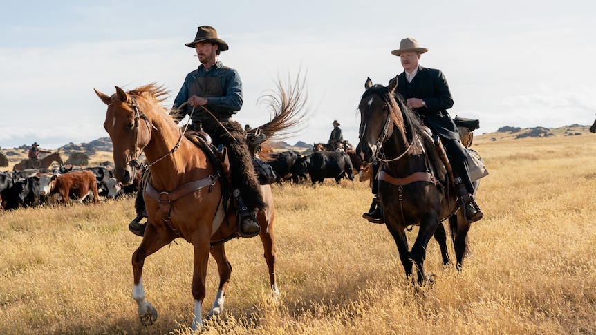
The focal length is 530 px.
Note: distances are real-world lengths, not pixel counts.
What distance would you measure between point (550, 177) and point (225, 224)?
705 inches

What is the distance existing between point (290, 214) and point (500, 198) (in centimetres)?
589

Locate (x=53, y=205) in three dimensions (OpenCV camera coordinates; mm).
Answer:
(-8534, 1328, 18562)

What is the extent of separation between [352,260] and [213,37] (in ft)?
13.6

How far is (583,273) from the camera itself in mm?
6617

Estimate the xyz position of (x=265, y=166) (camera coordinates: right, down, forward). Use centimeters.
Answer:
(-45, -2, 721)

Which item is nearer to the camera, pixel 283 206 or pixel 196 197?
pixel 196 197

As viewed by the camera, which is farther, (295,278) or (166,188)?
(295,278)

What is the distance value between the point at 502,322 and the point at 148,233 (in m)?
3.85

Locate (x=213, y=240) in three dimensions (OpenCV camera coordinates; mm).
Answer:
(-1031, 899, 6523)

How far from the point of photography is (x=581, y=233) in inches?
353

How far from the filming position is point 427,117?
7.52 metres

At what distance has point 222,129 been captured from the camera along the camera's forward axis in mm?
6926

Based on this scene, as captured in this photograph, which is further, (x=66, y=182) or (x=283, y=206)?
(x=66, y=182)

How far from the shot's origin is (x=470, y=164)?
24.9 feet

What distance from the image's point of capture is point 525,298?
597cm

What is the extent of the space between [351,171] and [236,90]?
18.7 meters

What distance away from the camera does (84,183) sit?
1961cm

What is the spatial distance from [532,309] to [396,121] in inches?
101

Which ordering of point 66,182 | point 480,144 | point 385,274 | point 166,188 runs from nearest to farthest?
point 166,188
point 385,274
point 66,182
point 480,144

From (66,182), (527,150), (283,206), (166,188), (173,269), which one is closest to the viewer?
(166,188)

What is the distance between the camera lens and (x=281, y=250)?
9984mm

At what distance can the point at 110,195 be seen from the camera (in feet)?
71.8
